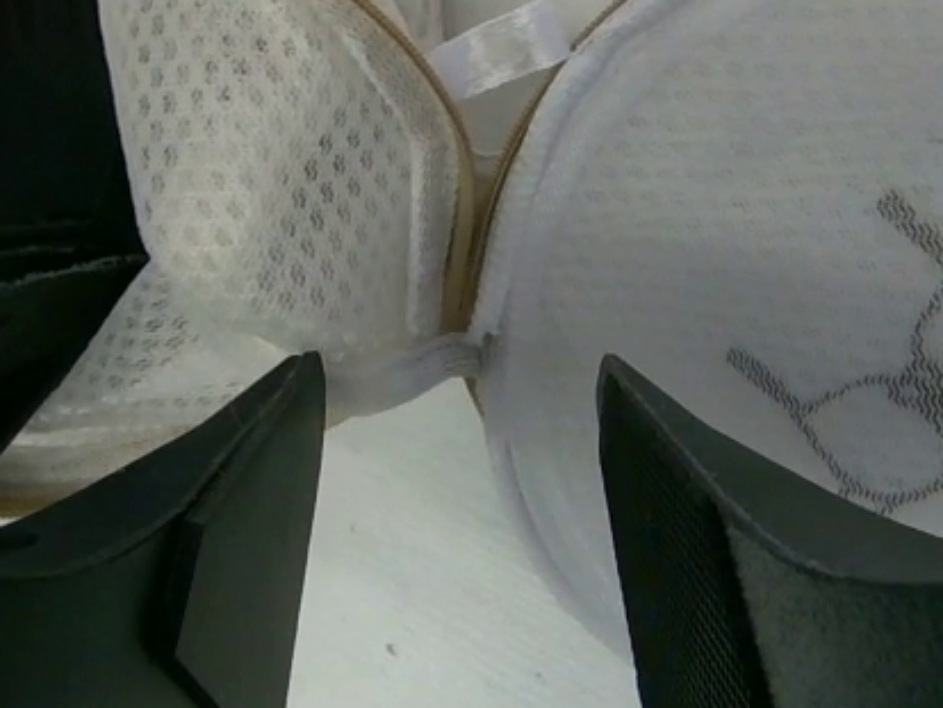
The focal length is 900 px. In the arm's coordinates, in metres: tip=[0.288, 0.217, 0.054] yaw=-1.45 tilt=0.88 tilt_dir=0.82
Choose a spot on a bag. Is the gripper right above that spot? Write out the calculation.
Bag: pixel (841, 176)
Going straight down, the gripper lands at: (543, 309)
Gap right in the picture ~ 0.048 m
Gap up in the picture ~ 0.029 m
Picture right, in the arm's axes = (cos(yaw), sin(yaw)) = (cos(-1.45), sin(-1.45)) = (0.121, -0.993)
Picture up, in the arm's axes = (-sin(yaw), cos(yaw)) = (0.993, 0.121)
Move = gap right * picture right + gap up * picture up = 0.048 * (0.121, -0.993) + 0.029 * (0.993, 0.121) = (0.035, -0.044) m
New position = tip + move = (0.288, 0.217) + (0.035, -0.044) = (0.323, 0.173) m
Length of the move = sqrt(0.035**2 + (-0.044)**2) = 0.056 m
Lined up (within 0.02 m)? 0.056 >= 0.02, so no
